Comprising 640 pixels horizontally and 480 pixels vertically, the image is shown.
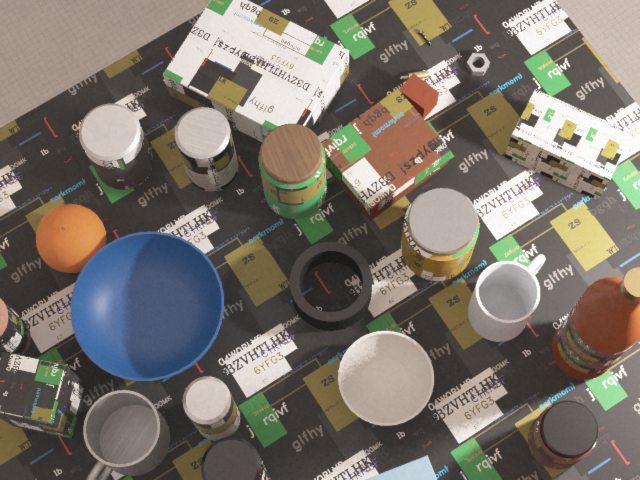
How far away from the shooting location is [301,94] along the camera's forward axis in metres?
1.538

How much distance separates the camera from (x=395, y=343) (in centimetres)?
148.4

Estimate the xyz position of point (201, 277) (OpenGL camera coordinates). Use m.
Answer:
(-0.144, -0.046, -1.510)

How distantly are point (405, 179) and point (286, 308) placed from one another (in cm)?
21.5

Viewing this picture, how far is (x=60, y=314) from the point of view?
152.6 centimetres

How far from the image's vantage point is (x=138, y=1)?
8.751 feet

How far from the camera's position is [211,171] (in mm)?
1499

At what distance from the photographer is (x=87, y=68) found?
2622 millimetres

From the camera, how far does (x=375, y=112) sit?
1.546m

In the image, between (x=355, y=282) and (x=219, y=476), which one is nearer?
(x=219, y=476)

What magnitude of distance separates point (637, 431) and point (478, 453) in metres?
0.191

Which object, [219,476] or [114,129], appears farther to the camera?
[114,129]

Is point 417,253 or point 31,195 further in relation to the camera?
point 31,195

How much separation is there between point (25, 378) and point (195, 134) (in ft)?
1.123

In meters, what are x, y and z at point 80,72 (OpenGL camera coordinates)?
(-0.506, 0.354, -2.620)

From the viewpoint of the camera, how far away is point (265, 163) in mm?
1435

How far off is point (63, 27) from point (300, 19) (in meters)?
1.151

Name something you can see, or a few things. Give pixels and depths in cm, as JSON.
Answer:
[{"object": "can", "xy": [211, 408], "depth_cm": 135.2}]
